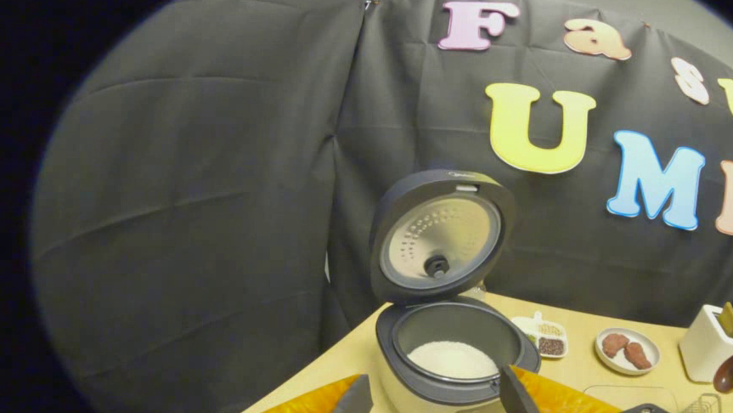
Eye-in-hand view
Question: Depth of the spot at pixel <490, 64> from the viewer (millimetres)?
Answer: Approx. 769 millimetres

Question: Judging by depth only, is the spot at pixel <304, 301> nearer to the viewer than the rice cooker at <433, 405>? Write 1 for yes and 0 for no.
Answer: 0

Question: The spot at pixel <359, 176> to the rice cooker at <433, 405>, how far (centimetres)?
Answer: Approx. 90.9 centimetres

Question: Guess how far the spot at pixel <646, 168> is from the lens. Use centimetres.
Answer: Approx. 51.2 centimetres

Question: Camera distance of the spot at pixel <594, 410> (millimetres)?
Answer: Approx. 46 millimetres

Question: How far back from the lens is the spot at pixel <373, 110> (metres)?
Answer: Approx. 0.977 metres

